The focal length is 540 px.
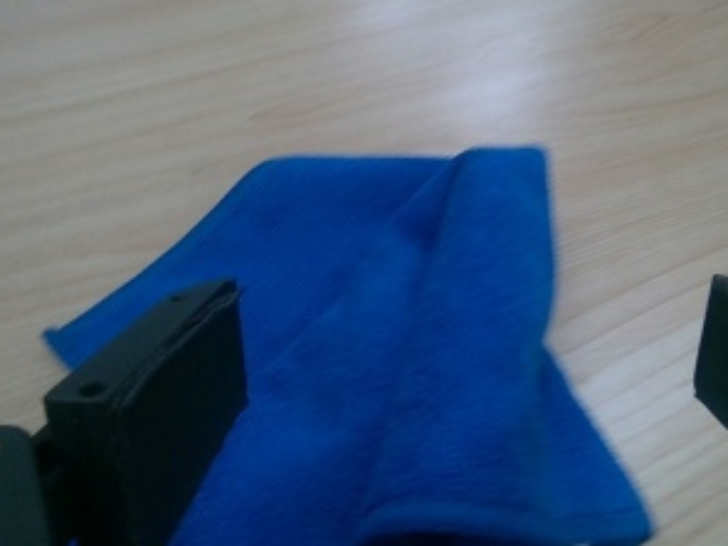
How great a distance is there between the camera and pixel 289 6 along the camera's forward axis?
307 mm

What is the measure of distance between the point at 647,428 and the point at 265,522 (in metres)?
0.115

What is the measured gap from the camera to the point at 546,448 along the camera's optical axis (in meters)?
0.153

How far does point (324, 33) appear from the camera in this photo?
28.9cm

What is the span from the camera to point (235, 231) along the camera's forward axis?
0.210 metres

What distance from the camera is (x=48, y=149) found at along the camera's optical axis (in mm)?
245

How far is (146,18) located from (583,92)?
0.237 metres

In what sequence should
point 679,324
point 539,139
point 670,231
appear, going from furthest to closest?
point 539,139
point 670,231
point 679,324

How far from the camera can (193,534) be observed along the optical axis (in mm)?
147

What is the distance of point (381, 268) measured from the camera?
0.192 meters

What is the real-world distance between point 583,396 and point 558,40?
0.660 feet

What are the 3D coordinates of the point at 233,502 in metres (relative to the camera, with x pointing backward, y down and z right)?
(-0.150, 0.063, -0.035)

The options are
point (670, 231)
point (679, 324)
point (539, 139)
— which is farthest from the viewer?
point (539, 139)

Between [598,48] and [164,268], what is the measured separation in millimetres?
237

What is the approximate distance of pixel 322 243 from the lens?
20.4 cm

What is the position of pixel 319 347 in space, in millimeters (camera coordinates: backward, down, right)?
(-177, 24, -14)

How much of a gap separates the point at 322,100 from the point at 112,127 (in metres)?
0.095

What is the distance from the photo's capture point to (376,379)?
16.8 cm

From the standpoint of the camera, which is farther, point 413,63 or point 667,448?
point 413,63

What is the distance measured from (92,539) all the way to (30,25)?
0.328 meters

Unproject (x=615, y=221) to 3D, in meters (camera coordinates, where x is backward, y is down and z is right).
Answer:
(-0.203, -0.020, 0.099)

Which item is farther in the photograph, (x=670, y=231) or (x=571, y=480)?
(x=670, y=231)

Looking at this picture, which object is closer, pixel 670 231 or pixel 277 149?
pixel 670 231
